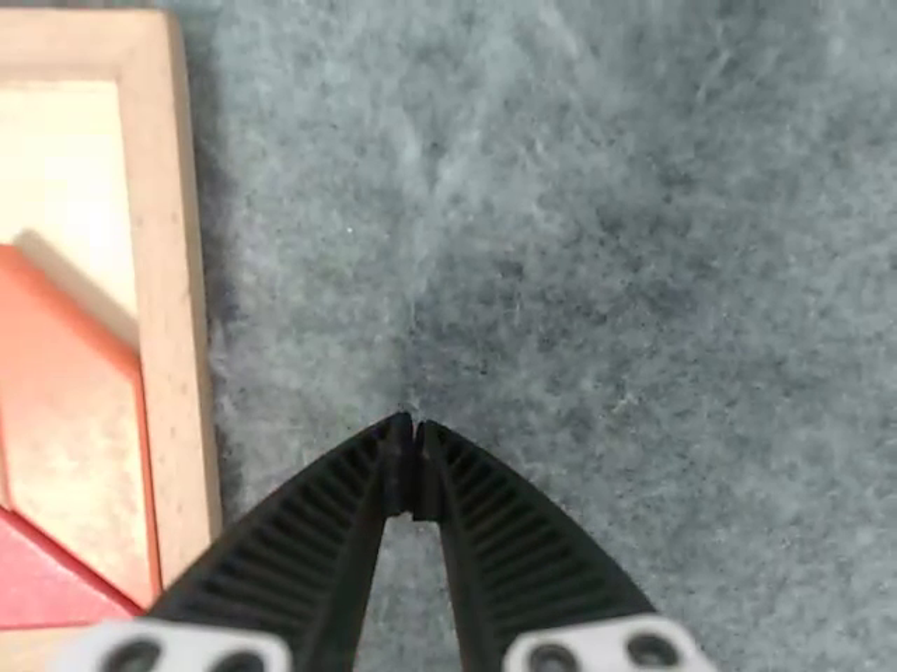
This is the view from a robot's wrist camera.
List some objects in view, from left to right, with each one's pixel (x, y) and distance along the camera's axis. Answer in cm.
1. red puzzle piece: [42, 585], 12.8 cm
2. orange puzzle piece: [74, 445], 12.6 cm
3. wooden tray: [97, 177], 12.0 cm

